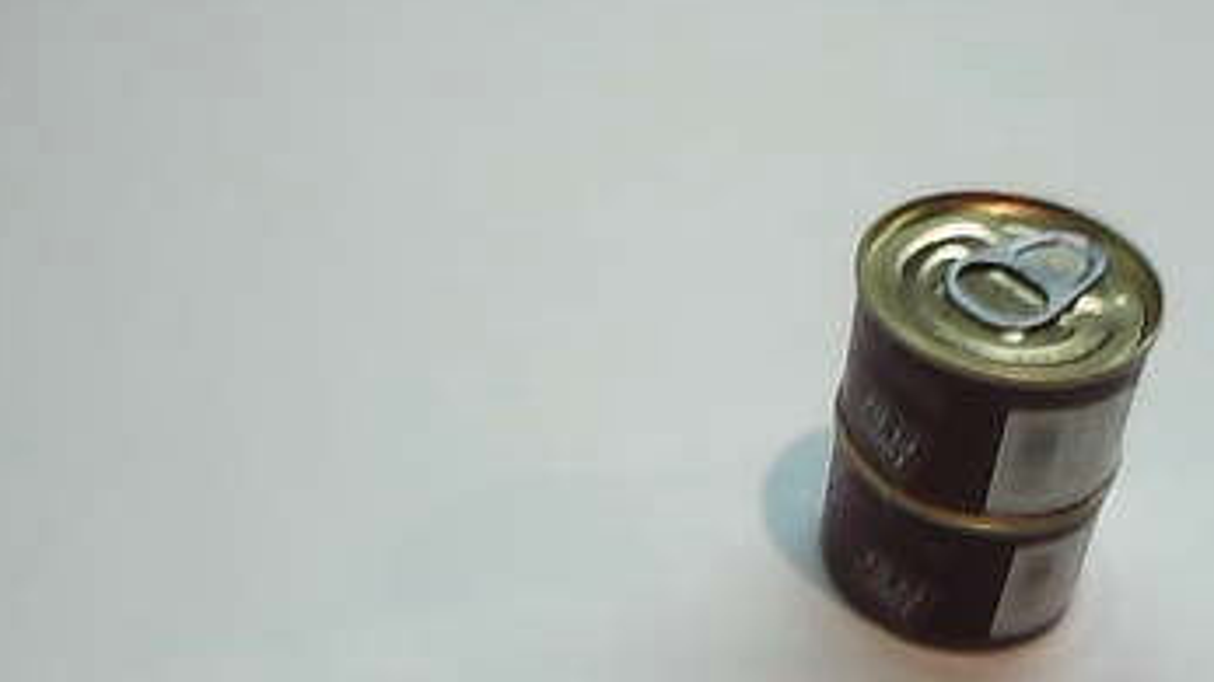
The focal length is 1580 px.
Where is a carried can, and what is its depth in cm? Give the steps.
Position in the image: (1009, 309)
Edges: (977, 515), (1021, 197)
Apparent span = sqrt((1021 - 977)^2 + (515 - 197)^2) = 321 px
Actual span: about 6.0 cm
Distance = focal length * actual span / apparent span = 1580 * 6.0 / 321 = 29.5 cm
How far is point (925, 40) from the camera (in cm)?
49.3
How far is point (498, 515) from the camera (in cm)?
32.8
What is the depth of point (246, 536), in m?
0.319
